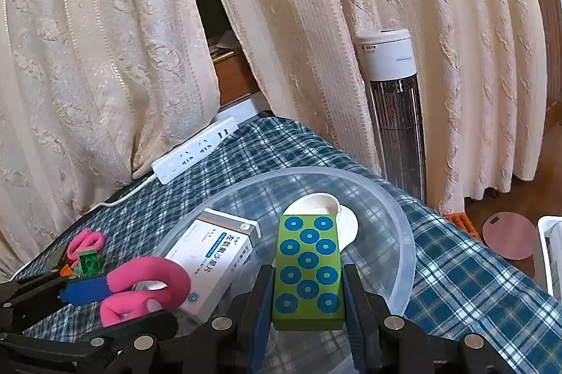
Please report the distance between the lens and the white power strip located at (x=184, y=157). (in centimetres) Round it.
46 cm.
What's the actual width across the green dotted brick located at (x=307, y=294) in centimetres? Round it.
3 cm.
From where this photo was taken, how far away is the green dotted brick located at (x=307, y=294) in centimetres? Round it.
11 cm.
